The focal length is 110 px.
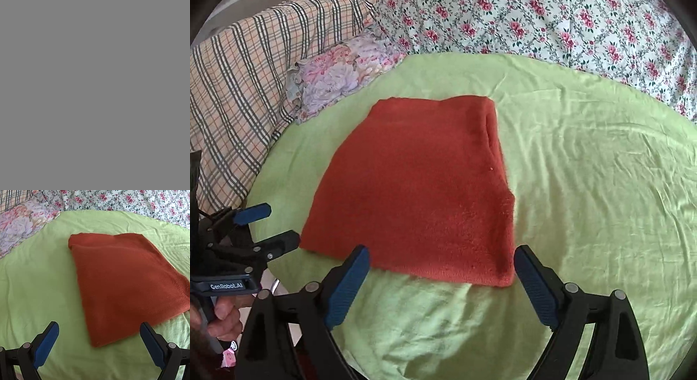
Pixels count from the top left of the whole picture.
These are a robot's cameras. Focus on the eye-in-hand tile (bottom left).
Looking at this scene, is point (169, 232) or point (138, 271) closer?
point (138, 271)

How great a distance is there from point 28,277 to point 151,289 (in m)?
0.297

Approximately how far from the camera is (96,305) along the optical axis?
18.1cm

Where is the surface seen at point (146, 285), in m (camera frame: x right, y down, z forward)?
(0.100, -0.001, 0.195)

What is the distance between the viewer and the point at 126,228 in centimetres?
43.7

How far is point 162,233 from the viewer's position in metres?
0.438

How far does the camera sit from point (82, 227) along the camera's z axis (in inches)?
17.29

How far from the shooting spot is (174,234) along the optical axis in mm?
439

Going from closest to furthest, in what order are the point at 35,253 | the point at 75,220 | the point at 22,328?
the point at 22,328 → the point at 35,253 → the point at 75,220

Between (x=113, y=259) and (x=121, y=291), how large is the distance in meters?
0.084

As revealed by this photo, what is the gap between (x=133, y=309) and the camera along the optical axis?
0.169 meters

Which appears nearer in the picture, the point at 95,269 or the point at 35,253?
the point at 95,269

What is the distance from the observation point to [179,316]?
0.170m

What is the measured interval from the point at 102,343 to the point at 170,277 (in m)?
0.200

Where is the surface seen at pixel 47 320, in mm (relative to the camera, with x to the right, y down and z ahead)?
(-88, 64, 180)

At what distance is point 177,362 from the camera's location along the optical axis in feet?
0.137

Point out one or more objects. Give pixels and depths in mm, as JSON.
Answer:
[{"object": "green sheet", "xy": [27, 287], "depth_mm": 232}, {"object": "rust-red knit garment", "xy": [126, 287], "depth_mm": 196}]

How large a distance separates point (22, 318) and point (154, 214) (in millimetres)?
787
